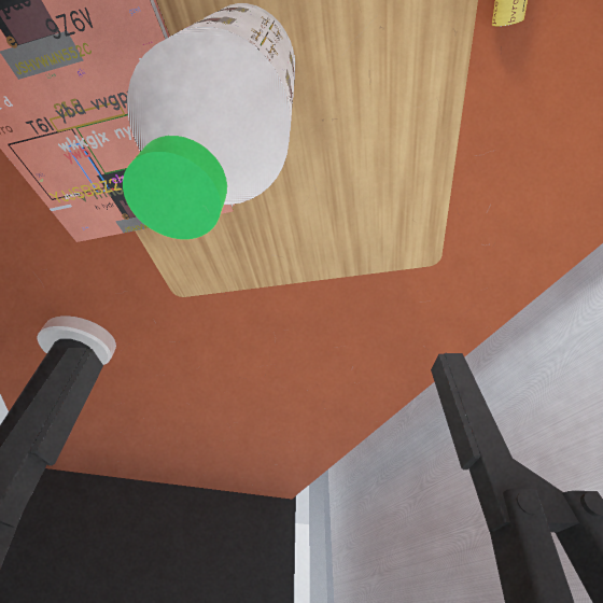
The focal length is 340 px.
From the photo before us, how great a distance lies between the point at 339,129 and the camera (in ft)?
0.911

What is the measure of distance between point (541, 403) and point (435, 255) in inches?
12.48

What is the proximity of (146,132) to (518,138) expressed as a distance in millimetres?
293

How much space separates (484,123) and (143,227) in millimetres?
312

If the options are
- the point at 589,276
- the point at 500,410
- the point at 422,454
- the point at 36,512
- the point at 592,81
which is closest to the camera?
the point at 592,81

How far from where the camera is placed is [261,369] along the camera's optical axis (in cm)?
52.1

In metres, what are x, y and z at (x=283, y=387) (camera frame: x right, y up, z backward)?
(-0.029, -0.139, -0.555)

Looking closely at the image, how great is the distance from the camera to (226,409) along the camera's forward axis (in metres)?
0.610

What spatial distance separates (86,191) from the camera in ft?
0.996

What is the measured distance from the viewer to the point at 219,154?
119 millimetres

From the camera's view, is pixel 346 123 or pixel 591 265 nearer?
pixel 346 123

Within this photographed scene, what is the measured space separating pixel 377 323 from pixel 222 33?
1.188 ft

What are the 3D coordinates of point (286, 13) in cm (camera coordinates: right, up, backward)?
(-1.0, 19.2, -22.7)

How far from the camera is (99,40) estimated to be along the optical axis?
0.747 ft

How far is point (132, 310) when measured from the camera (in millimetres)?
431

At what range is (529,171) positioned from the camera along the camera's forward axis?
301mm

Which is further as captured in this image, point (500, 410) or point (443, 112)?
point (500, 410)
